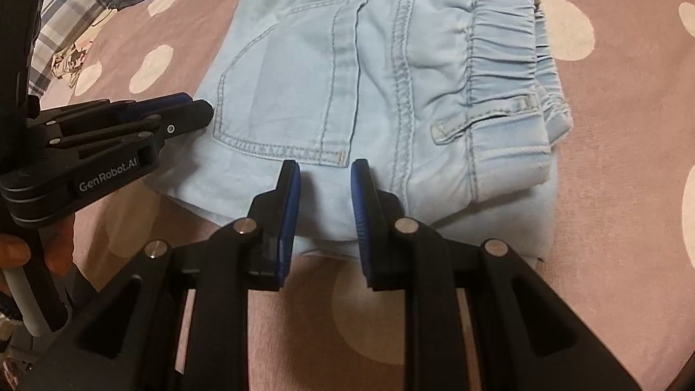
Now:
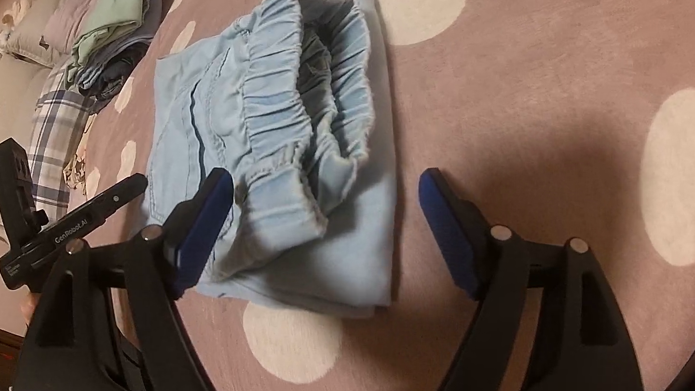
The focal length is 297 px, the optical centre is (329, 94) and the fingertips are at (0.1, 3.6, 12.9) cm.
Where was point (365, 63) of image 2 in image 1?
[551, 56]
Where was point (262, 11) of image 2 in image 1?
out of view
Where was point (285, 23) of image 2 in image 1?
out of view
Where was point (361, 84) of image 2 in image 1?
[553, 70]
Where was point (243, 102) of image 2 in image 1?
[470, 42]
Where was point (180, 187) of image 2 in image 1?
[307, 113]
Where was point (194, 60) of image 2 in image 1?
out of view
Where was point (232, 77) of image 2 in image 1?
[451, 15]
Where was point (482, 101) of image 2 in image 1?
[605, 118]
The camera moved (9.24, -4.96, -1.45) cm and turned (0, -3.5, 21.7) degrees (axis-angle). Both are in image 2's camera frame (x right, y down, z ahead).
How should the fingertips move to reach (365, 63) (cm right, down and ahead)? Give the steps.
Match in image 1: (551, 56)
Lens distortion: too large to triangulate
Depth by eye ≈ 13.0 cm
Right of the camera = (x - centre x) * depth / focal length = (365 - 329) * 13.0 / 297 = 1.6 cm
Down from the camera = (y - centre y) * depth / focal length = (63 - 94) * 13.0 / 297 = -1.4 cm
Offset = (right, down, depth) - fingertips = (1.6, -1.4, 13.0) - (0.1, 3.6, 12.9) = (1.5, -5.0, 0.1) cm
Between the fingers? no
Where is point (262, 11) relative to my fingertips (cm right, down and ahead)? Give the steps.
Match in image 1: out of view, so can't triangulate
Depth by eye ≈ 13.6 cm
Right of the camera ≈ -3.2 cm
Down from the camera ≈ -4.0 cm
Offset = (right, down, depth) - fingertips = (-3.2, -4.0, 13.6) - (0.1, 3.6, 12.9) = (-3.3, -7.6, 0.7) cm
Between the fingers? no
